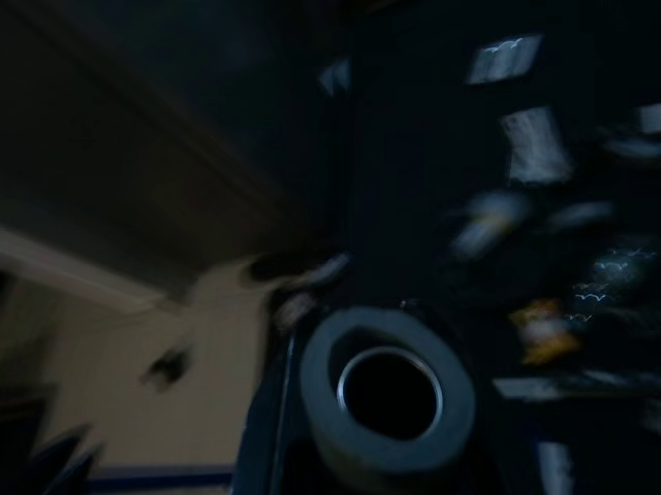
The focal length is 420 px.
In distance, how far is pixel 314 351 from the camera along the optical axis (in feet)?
0.219

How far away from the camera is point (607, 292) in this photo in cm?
73.6

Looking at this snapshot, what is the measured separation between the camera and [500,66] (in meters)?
1.074

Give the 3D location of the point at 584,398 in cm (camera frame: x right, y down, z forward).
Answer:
(41.8, 26.0, 70.0)

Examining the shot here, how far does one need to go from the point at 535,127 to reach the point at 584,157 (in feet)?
0.411

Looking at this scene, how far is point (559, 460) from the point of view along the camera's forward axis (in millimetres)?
684

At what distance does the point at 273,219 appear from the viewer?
1.037 metres

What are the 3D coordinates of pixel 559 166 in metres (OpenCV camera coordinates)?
(0.470, -0.158, 0.874)

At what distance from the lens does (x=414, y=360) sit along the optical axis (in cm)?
6.7

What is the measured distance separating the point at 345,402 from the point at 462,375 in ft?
0.062

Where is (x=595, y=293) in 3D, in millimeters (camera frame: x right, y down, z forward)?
(467, 91, 749)

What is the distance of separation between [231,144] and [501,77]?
699 millimetres

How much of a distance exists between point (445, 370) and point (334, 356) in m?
0.018

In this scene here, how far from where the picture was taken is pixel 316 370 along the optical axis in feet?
0.212

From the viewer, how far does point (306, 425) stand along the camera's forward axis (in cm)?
6.2

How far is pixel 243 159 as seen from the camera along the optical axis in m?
0.854
